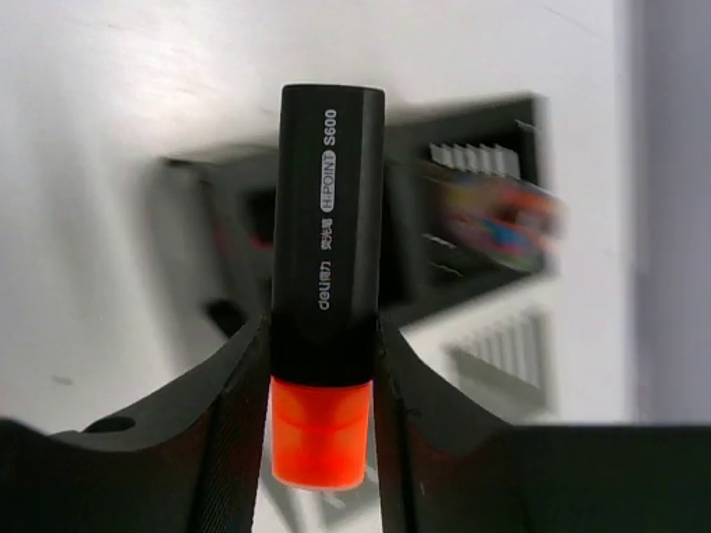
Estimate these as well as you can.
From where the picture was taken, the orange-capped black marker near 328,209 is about 0.12 meters away.
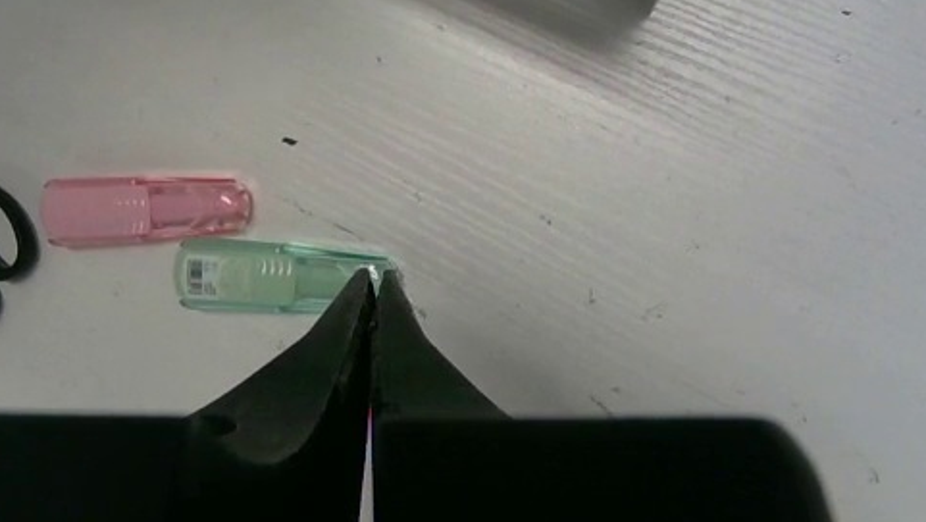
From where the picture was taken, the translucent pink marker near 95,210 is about 0.30 meters away.
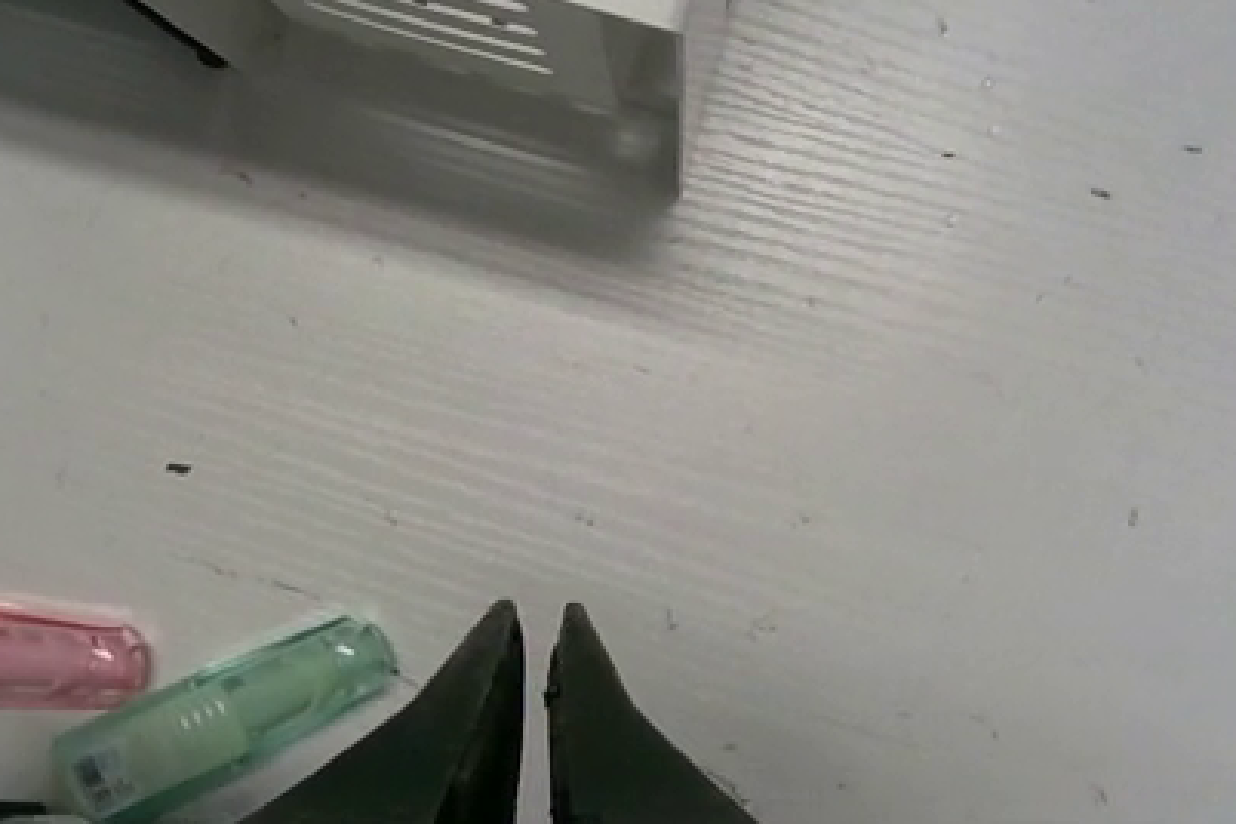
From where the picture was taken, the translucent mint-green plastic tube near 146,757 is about 0.28 meters away.
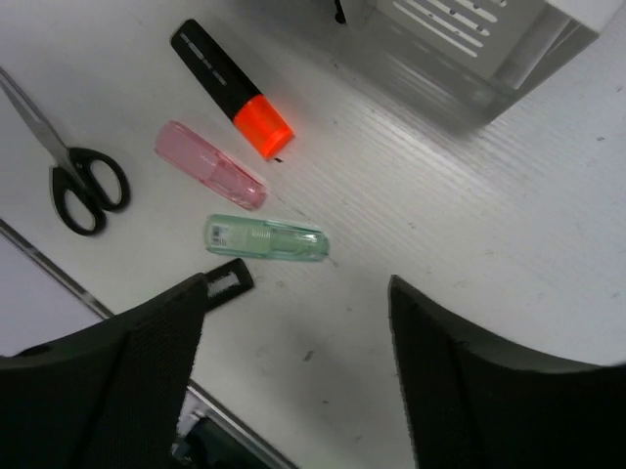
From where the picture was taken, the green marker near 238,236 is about 0.26 meters away.
